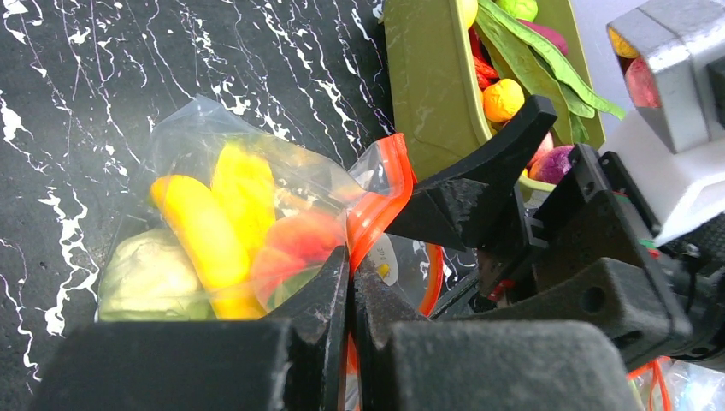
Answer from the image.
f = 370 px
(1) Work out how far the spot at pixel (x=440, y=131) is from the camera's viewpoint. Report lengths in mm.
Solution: 413 mm
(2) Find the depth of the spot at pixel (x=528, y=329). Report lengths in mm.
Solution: 34 mm
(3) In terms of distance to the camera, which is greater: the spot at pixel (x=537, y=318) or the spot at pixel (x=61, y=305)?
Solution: the spot at pixel (x=61, y=305)
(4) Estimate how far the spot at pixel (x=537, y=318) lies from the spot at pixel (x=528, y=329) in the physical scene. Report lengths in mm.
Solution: 105 mm
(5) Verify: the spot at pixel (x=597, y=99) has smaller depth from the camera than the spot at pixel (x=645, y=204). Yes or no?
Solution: no
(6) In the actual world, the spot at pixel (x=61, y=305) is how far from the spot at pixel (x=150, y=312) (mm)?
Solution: 101 mm
